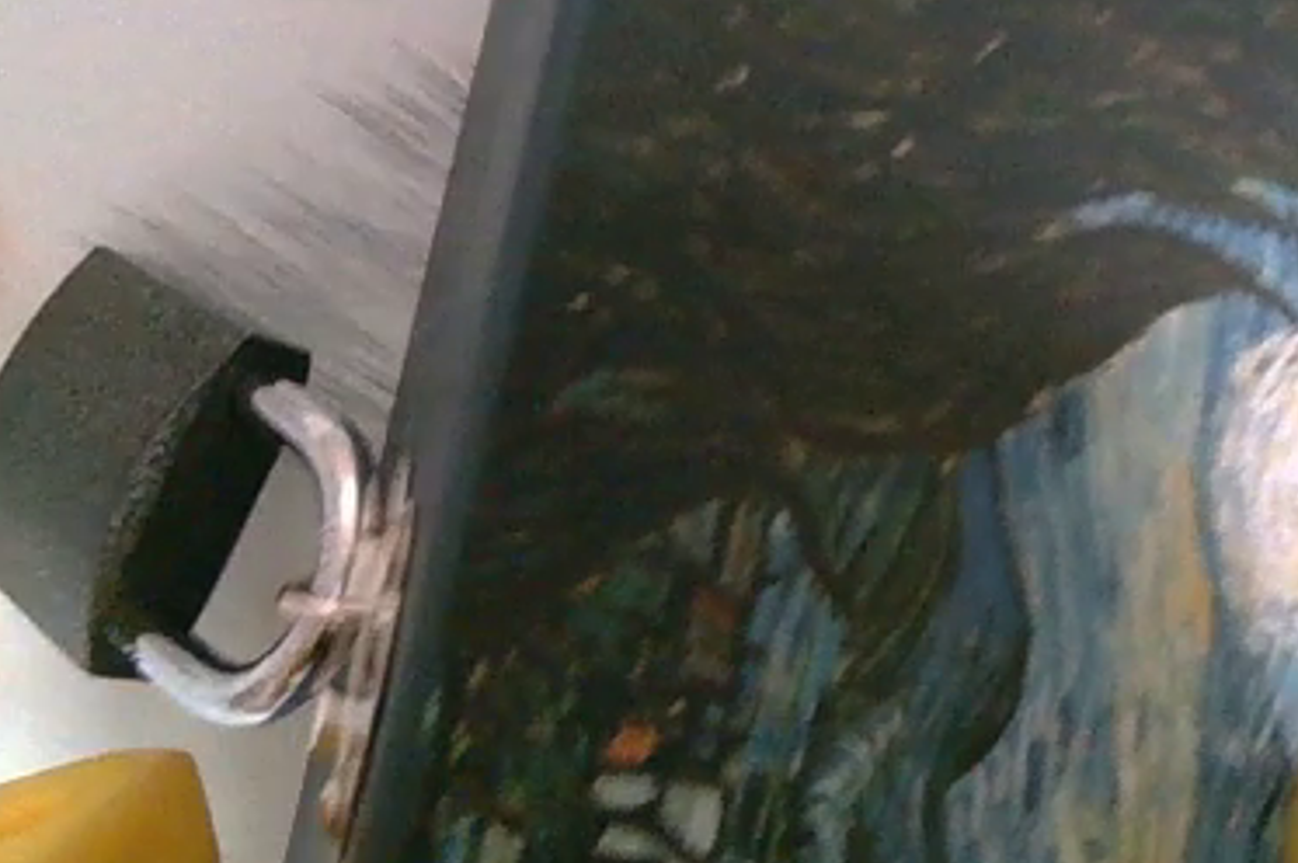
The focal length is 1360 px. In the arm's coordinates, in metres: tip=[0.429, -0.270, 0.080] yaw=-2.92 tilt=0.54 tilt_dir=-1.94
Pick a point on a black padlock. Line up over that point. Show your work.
Black padlock: at (113, 461)
Where the gripper would land: (758, 800)
Error right in the image ~ -0.044 m
Error up in the image ~ 0.022 m
Image right, in the arm's axes = (cos(yaw), sin(yaw)) = (cos(-2.92), sin(-2.92)) = (-0.976, -0.220)
Image up, in the arm's axes = (-sin(yaw), cos(yaw)) = (0.220, -0.976)
Move = error right * image right + error up * image up = -0.044 * (-0.976, -0.220) + 0.022 * (0.220, -0.976) = (0.048, -0.012) m
Target = tip + move = (0.429, -0.270) + (0.048, -0.012) = (0.477, -0.282) m
Length of the move = sqrt(0.048**2 + (-0.012)**2) = 0.049 m
Lined up before the move (within 0.02 m)? 0.049 >= 0.02, so no
